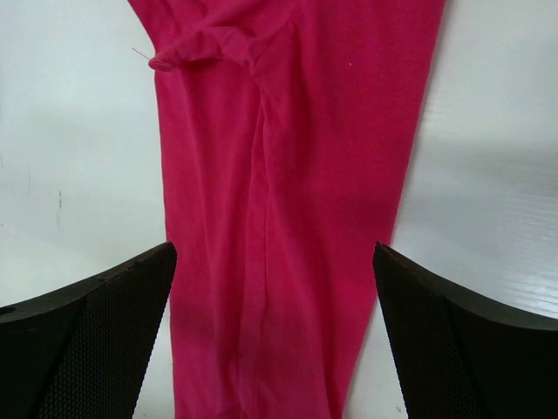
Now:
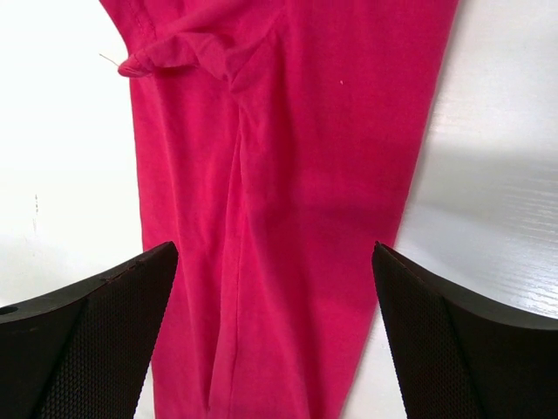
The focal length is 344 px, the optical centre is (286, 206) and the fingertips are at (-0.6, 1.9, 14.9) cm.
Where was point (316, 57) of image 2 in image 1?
[328, 42]
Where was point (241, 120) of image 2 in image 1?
[262, 103]
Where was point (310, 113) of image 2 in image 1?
[324, 95]
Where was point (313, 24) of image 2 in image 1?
[325, 13]
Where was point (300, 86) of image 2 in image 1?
[314, 70]
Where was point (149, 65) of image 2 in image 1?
[176, 58]
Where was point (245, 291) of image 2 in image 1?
[266, 270]
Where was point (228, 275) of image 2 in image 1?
[250, 256]
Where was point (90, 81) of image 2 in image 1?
[117, 79]
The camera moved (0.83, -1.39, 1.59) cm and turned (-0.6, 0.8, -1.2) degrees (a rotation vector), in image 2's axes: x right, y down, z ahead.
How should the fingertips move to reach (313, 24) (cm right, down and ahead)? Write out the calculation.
Match in image 1: (325, 13)
Lens distortion: small, but the point shifts too little to triangulate reliably
Depth ≈ 15.7 cm
Right of the camera = (x - centre x) × depth / focal length = (313 - 286) × 15.7 / 344 = 1.2 cm
Down from the camera = (y - centre y) × depth / focal length = (24 - 206) × 15.7 / 344 = -8.3 cm
From the fingertips = (right, down, depth) - fingertips = (1.2, -8.3, 15.7) - (-0.6, 1.9, 14.9) = (1.8, -10.2, 0.8) cm
Between the fingers? no
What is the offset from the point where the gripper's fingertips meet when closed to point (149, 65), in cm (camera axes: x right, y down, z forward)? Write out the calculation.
Match in image 1: (176, 58)
Lens distortion: small
With the camera's turn undone = (176, 58) rotated by (0.6, -0.8, 1.2) degrees = (173, 51)
Disparity in x = 173 - 149 = 24 px
Pixels from centre = 173 - 286 = -113 px
Depth = (focal length × move right - pixels from centre × move ahead) / disparity = (344 × 0.83 - (-113) × 1.59) / 24 = (285.52 - (-179.67)) / 24 = 465.19 / 24 = 19.4 cm
Right of the camera ≈ -7.8 cm
Down from the camera ≈ -8.1 cm
From the fingertips = (right, down, depth) - fingertips = (-7.8, -8.1, 19.4) - (-0.6, 1.9, 14.9) = (-7.2, -10.0, 4.5) cm
Between the fingers? no
